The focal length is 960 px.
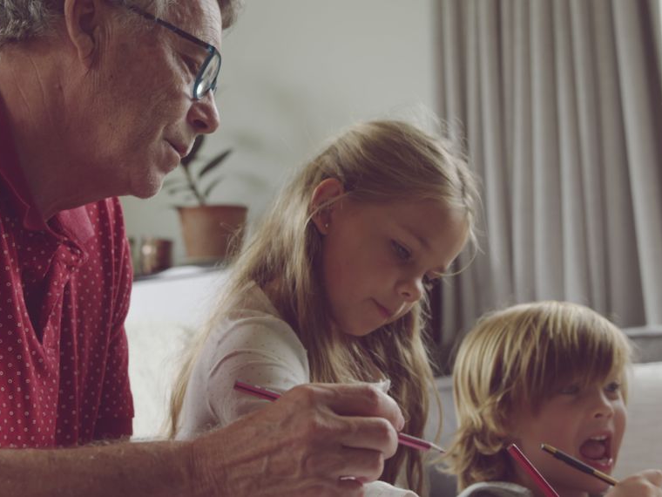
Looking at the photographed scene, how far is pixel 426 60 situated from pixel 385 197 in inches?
95.4

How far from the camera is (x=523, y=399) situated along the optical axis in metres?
1.69

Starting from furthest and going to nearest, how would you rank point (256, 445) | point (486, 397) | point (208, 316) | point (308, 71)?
point (308, 71) → point (486, 397) → point (208, 316) → point (256, 445)

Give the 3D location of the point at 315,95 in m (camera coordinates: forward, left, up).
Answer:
(3.99, 0.06, 0.64)

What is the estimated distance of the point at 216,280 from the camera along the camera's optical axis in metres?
1.82

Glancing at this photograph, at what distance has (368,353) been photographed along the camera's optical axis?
4.97 feet

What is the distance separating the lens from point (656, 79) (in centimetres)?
301

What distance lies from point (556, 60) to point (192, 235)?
1.58m

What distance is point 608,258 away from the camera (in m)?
3.11

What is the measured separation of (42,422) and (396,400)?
54 cm

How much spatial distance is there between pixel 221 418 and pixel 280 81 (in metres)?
3.17

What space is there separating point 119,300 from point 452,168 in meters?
0.55

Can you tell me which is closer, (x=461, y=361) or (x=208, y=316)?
(x=208, y=316)

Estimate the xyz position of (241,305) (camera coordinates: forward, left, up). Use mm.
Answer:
(1305, 121, -77)

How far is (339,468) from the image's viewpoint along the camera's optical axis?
2.71 feet

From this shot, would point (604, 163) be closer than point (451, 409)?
No

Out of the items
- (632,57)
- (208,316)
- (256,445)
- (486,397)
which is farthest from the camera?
(632,57)

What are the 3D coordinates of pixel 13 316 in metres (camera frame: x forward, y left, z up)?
(1.16, 0.38, -0.08)

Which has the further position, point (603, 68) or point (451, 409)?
point (603, 68)

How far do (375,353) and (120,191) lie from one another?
1.63 feet

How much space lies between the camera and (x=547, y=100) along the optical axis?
3214 mm

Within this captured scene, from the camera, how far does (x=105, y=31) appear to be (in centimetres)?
120

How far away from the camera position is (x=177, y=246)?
175 inches
